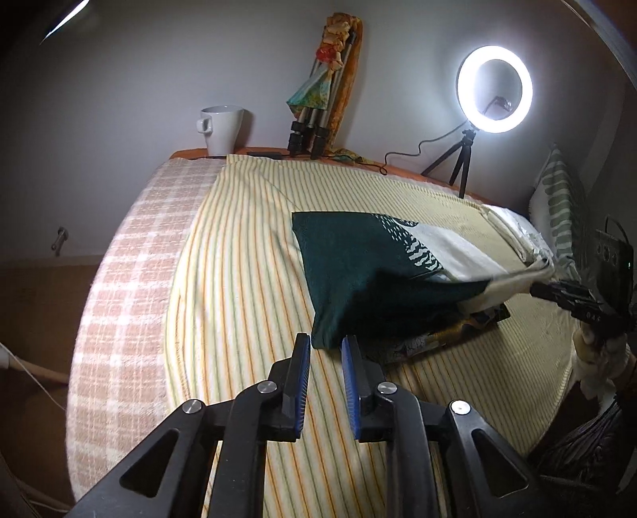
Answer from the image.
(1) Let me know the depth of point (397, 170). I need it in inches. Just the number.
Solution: 22.7
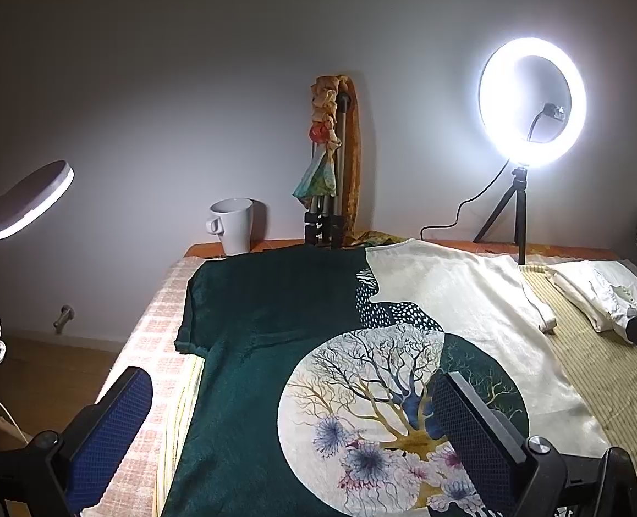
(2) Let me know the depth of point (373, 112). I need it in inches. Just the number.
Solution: 23.9
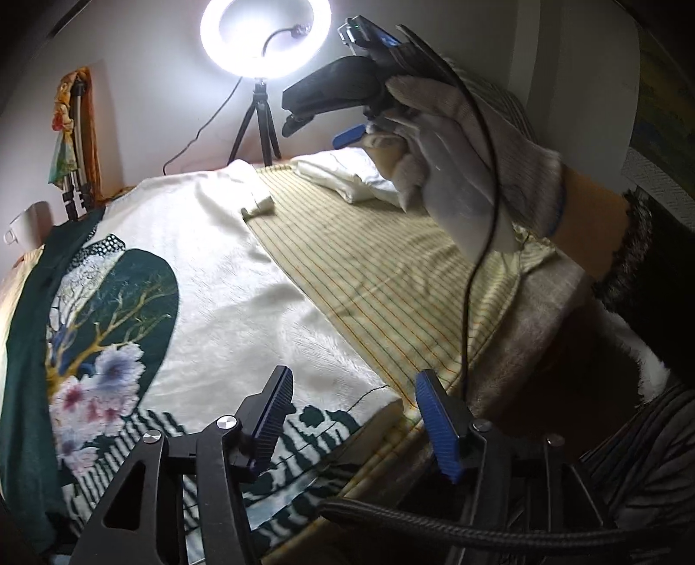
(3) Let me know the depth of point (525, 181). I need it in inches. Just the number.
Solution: 5.0
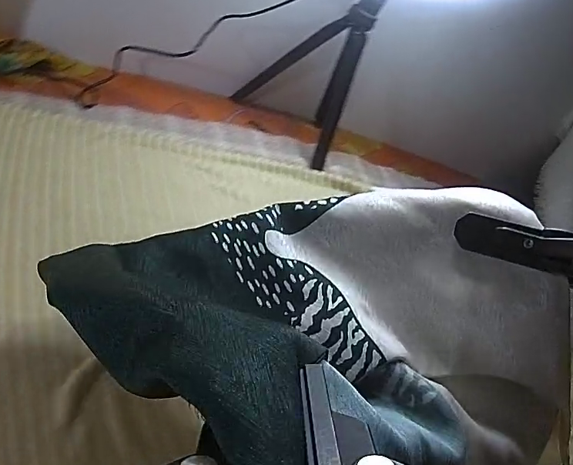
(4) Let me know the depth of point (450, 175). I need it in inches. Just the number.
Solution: 30.5
